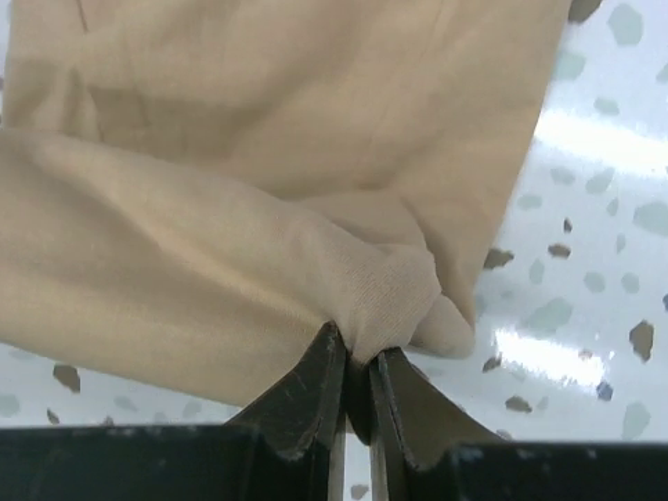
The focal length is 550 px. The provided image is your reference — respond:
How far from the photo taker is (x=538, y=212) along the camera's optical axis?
252 millimetres

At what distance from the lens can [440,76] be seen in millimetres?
247

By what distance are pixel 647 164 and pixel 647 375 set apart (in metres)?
0.101

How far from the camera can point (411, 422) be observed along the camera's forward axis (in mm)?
81

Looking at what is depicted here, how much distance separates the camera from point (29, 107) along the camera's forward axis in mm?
285

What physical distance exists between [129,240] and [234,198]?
4.0cm

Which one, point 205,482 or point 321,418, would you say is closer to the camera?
point 205,482

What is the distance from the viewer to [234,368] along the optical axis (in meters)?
0.166

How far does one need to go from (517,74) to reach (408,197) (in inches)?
2.88

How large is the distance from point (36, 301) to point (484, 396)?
0.203 meters

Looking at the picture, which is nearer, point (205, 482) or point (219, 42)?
point (205, 482)

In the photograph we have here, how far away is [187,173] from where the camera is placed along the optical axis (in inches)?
7.36

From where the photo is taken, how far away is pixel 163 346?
167 millimetres

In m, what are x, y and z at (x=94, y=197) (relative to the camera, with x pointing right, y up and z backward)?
(-0.083, 0.018, -0.194)

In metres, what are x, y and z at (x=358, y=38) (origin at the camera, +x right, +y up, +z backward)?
(0.012, 0.098, -0.255)

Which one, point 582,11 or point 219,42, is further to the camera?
point 219,42

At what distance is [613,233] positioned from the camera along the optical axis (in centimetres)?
24.7

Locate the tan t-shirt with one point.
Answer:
[296, 71]
